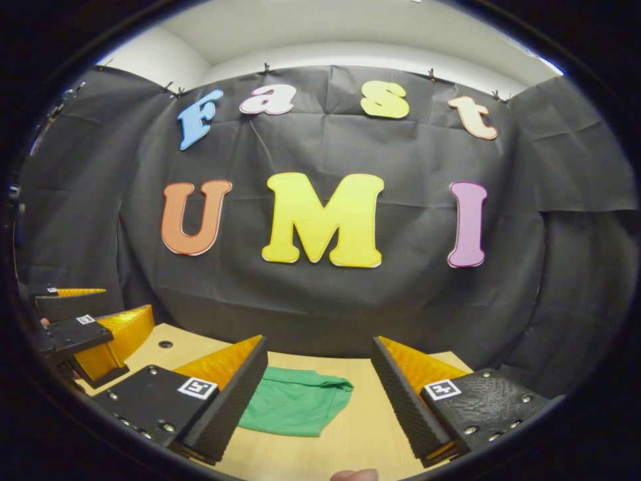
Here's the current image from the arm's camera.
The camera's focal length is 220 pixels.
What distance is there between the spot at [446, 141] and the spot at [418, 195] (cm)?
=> Just about 30.5 centimetres.
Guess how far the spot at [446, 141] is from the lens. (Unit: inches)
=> Around 23.9 inches.
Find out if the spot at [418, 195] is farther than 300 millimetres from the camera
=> Yes
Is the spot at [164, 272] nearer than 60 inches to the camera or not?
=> Yes
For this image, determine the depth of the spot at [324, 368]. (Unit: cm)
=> 52.4 centimetres from the camera.
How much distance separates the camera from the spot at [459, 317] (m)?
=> Roughly 0.551 metres from the viewpoint.
